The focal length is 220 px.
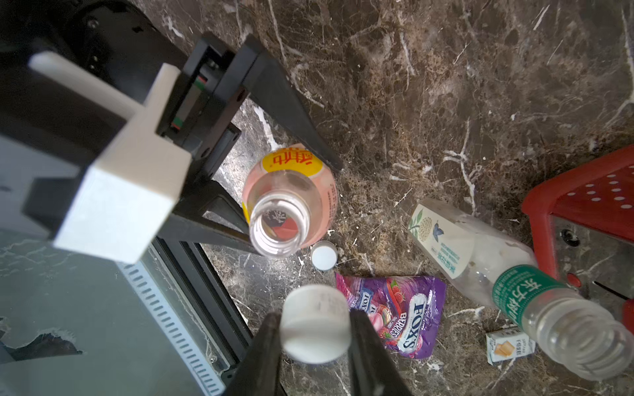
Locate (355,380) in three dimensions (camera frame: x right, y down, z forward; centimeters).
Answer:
(1.4, 6.1, 7.9)

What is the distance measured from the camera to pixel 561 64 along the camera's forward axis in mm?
273

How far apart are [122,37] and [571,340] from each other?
11.77 inches

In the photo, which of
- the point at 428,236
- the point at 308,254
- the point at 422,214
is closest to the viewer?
the point at 428,236

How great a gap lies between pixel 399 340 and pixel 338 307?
32.7 centimetres

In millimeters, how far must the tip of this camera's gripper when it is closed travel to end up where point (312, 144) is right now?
92

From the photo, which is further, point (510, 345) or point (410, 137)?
point (510, 345)

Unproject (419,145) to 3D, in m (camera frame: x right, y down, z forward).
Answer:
(0.138, -0.065, 0.297)

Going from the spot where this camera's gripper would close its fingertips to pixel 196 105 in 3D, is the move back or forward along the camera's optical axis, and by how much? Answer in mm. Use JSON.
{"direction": "forward", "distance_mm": 23}

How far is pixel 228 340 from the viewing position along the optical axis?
0.378 m

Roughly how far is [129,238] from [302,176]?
0.089 m

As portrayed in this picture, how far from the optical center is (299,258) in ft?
1.113

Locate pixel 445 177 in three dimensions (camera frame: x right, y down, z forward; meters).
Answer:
(0.179, -0.025, 0.307)

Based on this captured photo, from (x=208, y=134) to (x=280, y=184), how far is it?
1.87 inches

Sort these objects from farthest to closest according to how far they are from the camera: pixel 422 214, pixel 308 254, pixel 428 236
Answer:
1. pixel 308 254
2. pixel 422 214
3. pixel 428 236

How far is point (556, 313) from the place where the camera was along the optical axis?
137 mm

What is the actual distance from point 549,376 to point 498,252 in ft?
1.382

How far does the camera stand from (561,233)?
0.881ft

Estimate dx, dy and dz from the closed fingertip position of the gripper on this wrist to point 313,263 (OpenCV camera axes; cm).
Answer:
(-0.4, 4.1, 23.4)

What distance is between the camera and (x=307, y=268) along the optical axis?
343 millimetres

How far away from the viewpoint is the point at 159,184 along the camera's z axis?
0.198 feet

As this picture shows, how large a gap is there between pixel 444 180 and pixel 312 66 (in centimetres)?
22.7

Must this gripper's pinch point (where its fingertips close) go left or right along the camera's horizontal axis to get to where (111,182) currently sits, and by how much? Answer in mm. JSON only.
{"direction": "left", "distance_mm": 50}

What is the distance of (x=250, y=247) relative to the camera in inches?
6.68

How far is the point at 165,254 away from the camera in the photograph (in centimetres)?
33.9

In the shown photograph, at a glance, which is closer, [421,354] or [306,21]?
[306,21]
